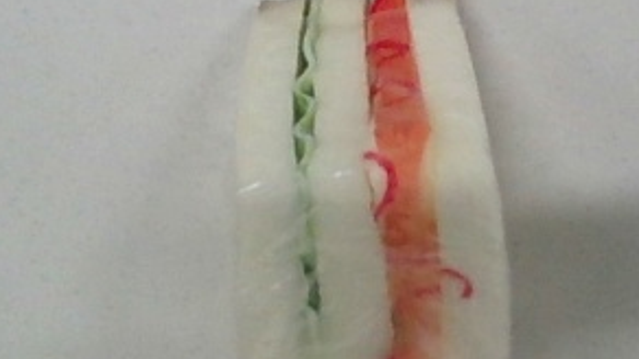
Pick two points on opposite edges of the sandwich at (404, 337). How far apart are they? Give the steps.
Real size ≈ 4.8 cm
Edge pixels: (237, 343), (510, 334)
Apparent size = sqrt((510 - 237)^2 + (343 - 334)^2) = 273 px
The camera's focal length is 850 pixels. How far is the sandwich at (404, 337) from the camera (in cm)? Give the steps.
Distance from the camera = focal length * real size / apparent size = 850 * 4.8 / 273 = 14.9 cm
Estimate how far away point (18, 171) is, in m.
0.21
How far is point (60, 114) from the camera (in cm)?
20.8
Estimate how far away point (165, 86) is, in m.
0.21
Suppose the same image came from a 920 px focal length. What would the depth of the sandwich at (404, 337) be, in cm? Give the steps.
Distance from the camera = focal length * real size / apparent size = 920 * 4.8 / 273 = 16.2 cm
